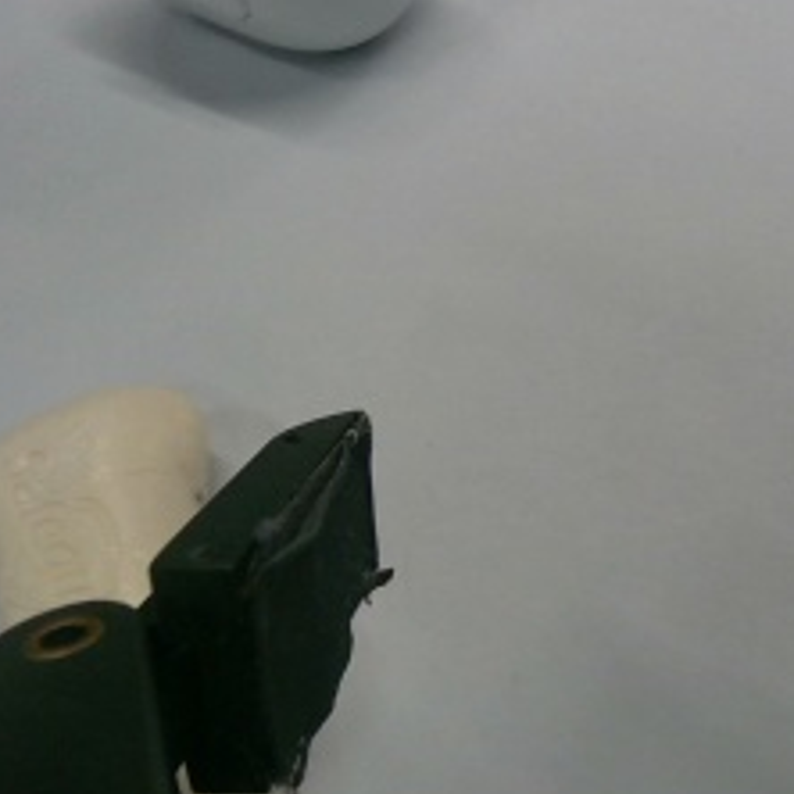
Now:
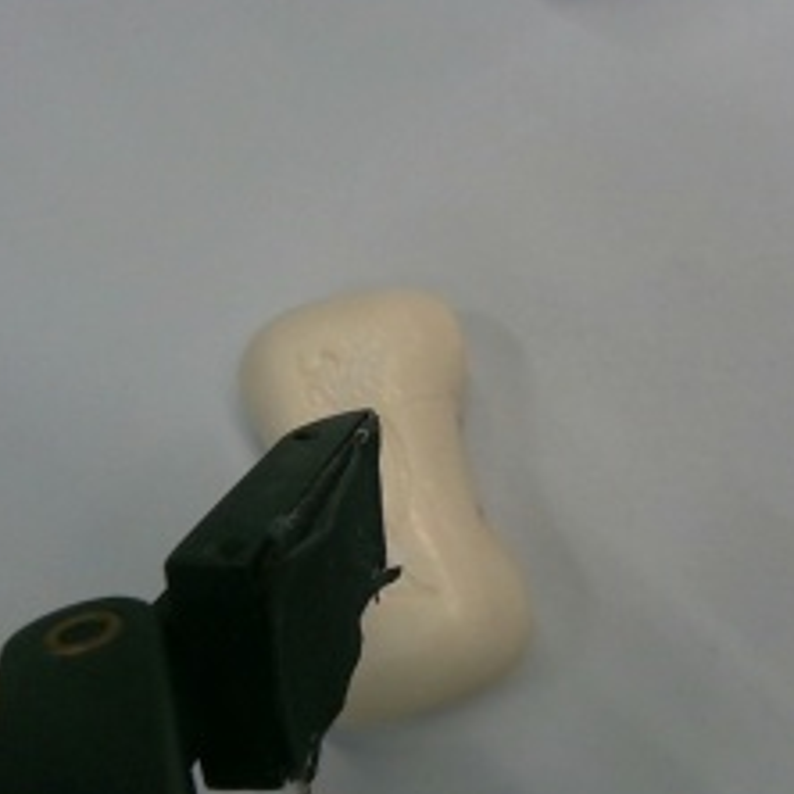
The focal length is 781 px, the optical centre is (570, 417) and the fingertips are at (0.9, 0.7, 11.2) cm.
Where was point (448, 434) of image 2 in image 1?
[172, 506]
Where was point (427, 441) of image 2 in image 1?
[140, 515]
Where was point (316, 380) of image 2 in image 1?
[22, 480]
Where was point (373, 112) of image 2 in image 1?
[123, 255]
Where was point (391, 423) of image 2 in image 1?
[99, 500]
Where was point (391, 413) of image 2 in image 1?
[101, 490]
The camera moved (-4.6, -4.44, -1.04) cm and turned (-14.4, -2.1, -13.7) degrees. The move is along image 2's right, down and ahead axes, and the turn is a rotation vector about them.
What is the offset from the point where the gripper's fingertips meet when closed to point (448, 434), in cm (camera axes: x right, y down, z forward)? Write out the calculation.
In image 1: (172, 506)
Lens distortion: small
Without the rotation = (172, 506) rotated by (14.4, 2.1, 13.7) degrees = (214, 217)
Shift in x = 214 - 448 = -234 px
Pixels from centre = 214 - 570 = -356 px
Depth = (focal length * move right - pixels from centre * move ahead) / shift = (781 * (-4.6) - (-356) * (-1.04)) / (-234) = (-3592.6 - 370.24) / (-234) = -3962.84 / (-234) = 16.9 cm
Right of the camera = (x - centre x) * depth / focal length = (448 - 570) * 16.9 / 781 = -2.6 cm
Down from the camera = (y - centre y) * depth / focal length = (434 - 417) * 16.9 / 781 = 0.4 cm
Offset = (right, down, depth) - fingertips = (-2.6, 0.4, 16.9) - (0.9, 0.7, 11.2) = (-3.5, -0.3, 5.7) cm
Is that point where the fingertips would close? no
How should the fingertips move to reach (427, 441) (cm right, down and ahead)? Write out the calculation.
In image 1: (140, 515)
Lens distortion: small
Without the rotation = (140, 515) rotated by (14.4, 2.1, 13.7) degrees = (182, 218)
Shift in x = 182 - 427 = -245 px
Pixels from centre = 182 - 570 = -388 px
Depth = (focal length * move right - pixels from centre * move ahead) / shift = (781 * (-4.6) - (-388) * (-1.04)) / (-245) = (-3592.6 - 403.52) / (-245) = -3996.12 / (-245) = 16.3 cm
Right of the camera = (x - centre x) * depth / focal length = (427 - 570) * 16.3 / 781 = -3.0 cm
Down from the camera = (y - centre y) * depth / focal length = (441 - 417) * 16.3 / 781 = 0.5 cm
Offset = (right, down, depth) - fingertips = (-3.0, 0.5, 16.3) - (0.9, 0.7, 11.2) = (-3.9, -0.2, 5.1) cm
Is that point where the fingertips would close? no
